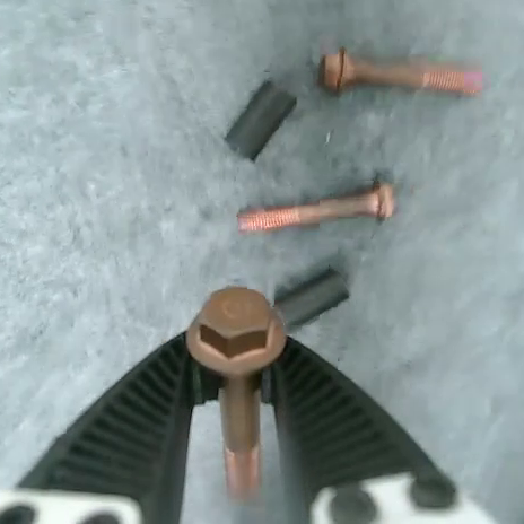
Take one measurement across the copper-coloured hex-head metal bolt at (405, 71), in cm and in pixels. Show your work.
True size ≈ 7.7 cm
Opposite edges: (320, 70), (481, 73)
Apparent size = √((481 − 320)² + (73 − 70)²) = 161 px
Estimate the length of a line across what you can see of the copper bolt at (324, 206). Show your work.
True size ≈ 7.2 cm
Opposite edges: (238, 216), (394, 199)
Apparent size = √((394 − 238)² + (216 − 199)²) = 157 px
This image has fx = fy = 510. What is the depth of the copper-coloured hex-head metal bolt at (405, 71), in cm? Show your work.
Distance = focal length × true size ÷ apparent size = 510 × 7.7 ÷ 161 = 24.4 cm
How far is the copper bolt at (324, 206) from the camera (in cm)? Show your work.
Distance = focal length × true size ÷ apparent size = 510 × 7.2 ÷ 157 = 23.4 cm
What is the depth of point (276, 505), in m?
0.27
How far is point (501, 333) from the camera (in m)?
0.26
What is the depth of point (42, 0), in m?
0.23
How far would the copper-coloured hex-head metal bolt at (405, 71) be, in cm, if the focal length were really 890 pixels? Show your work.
Distance = focal length × true size ÷ apparent size = 890 × 7.7 ÷ 161 = 42.6 cm
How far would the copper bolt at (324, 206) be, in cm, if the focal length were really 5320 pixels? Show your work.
Distance = focal length × true size ÷ apparent size = 5320 × 7.2 ÷ 157 = 244.0 cm
